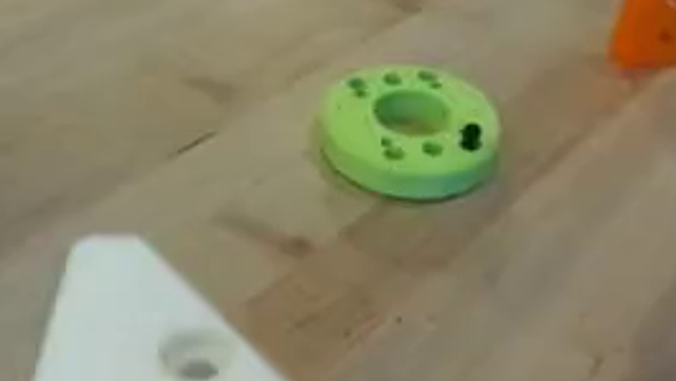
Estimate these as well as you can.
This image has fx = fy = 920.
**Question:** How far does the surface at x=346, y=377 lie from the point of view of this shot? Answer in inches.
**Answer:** Approximately 14.1 inches.

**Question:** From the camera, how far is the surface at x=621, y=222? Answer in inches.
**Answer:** Approximately 17.3 inches.

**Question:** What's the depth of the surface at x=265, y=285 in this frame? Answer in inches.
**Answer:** Approximately 15.3 inches.

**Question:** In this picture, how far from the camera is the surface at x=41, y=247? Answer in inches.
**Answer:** Approximately 15.6 inches.

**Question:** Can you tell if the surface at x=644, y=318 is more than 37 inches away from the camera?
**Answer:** No.

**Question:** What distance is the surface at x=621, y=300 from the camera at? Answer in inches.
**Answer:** Approximately 15.8 inches.

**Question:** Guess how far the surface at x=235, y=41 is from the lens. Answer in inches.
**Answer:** Approximately 20.8 inches.

